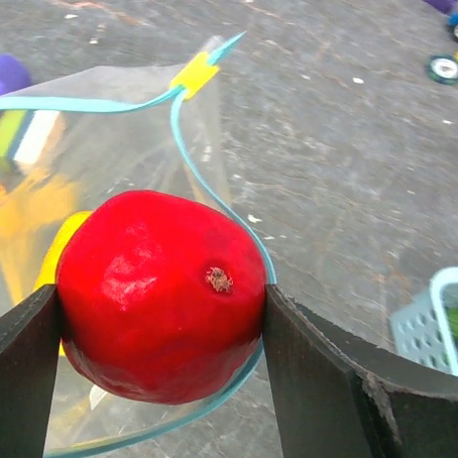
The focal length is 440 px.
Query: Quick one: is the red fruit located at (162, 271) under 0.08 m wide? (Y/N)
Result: Y
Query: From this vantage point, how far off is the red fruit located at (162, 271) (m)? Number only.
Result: 0.119
